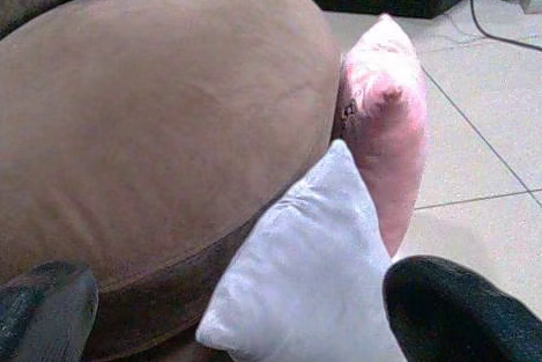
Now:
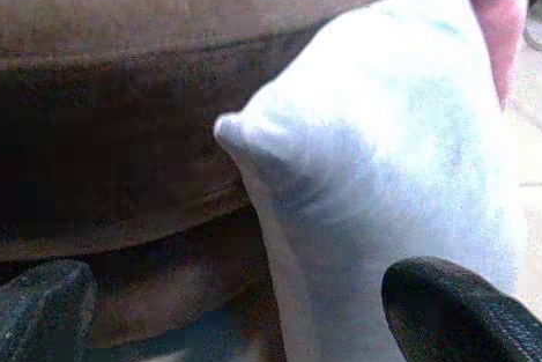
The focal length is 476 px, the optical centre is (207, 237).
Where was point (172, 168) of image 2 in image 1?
[172, 310]
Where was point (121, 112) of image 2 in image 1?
[138, 299]
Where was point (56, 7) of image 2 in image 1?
[94, 260]
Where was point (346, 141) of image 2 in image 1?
[270, 332]
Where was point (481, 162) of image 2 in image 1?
[361, 304]
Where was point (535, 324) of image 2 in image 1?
on the gripper
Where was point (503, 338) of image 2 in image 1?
on the gripper
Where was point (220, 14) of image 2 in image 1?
[192, 237]
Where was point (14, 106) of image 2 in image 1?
hidden
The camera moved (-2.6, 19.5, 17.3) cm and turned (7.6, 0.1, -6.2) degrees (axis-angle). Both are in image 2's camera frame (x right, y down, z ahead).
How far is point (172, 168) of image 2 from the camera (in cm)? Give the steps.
Match in image 1: (172, 310)
Lens distortion: small
Corrected for the turn = (172, 310) rotated by (-7.6, -0.1, 6.2) degrees = (159, 372)
Shift in y = 372 − 168 = 204 px
Pixels from centre = 372 − 237 = 135 px
Depth = (focal length × move down − pixels from centre × move ahead) / shift = (476 × 19.5 − 135 × 17.3) / 204 = (9282 − 2335.5) / 204 = 6946.5 / 204 = 34.1 cm
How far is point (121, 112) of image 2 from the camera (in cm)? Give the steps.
Match in image 1: (138, 299)
Lens distortion: small
Corrected for the turn = (138, 299) rotated by (-7.6, -0.1, 6.2) degrees = (125, 356)
Shift in y = 356 − 112 = 244 px
Pixels from centre = 356 − 237 = 119 px
Depth = (focal length × move down − pixels from centre × move ahead) / shift = (476 × 19.5 − 119 × 17.3) / 244 = (9282 − 2058.7) / 244 = 7223.3 / 244 = 29.6 cm
